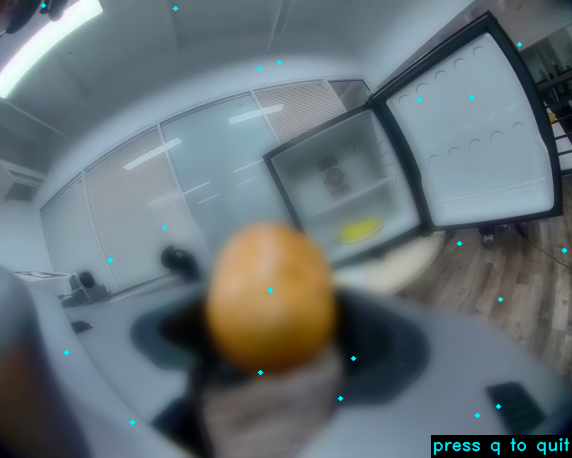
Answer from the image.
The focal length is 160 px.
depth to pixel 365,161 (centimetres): 60.8
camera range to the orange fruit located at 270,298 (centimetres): 5.7
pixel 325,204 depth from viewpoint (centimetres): 69.0
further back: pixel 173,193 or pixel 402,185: pixel 173,193
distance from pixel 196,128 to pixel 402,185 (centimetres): 175.8
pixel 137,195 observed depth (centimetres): 115.8
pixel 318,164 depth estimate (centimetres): 65.5
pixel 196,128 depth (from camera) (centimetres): 127.5
